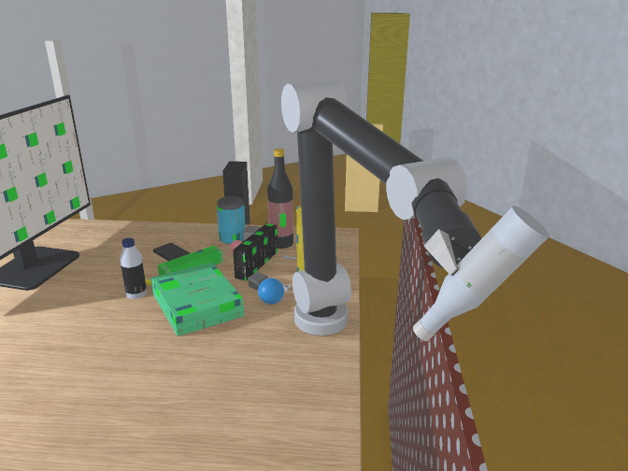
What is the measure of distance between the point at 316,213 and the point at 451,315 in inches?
18.26

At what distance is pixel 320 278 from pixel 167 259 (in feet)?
1.862

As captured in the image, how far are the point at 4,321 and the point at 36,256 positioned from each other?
293mm

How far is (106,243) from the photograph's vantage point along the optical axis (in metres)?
1.670

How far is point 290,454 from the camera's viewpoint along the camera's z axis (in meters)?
0.935

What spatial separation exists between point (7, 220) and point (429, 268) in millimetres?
1096

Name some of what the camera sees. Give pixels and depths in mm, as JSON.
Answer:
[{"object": "bottle", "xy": [133, 270], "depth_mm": 1347}, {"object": "box", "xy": [255, 251], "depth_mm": 1486}, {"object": "phone", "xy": [170, 251], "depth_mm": 1603}]

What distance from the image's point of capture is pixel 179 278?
4.513 ft

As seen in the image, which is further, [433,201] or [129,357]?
[129,357]

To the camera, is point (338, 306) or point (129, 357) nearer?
point (129, 357)

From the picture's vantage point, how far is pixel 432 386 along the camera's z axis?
1099 mm

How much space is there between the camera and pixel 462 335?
2542mm

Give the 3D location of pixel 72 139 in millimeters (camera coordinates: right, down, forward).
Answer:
(-733, -291, 1617)

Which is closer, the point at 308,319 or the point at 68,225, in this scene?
the point at 308,319

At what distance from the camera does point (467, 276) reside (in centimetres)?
73.0

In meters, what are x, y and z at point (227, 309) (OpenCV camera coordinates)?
(-0.207, 0.178, 1.281)

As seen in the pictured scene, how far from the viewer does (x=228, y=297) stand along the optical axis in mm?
1293

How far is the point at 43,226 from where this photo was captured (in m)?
1.537
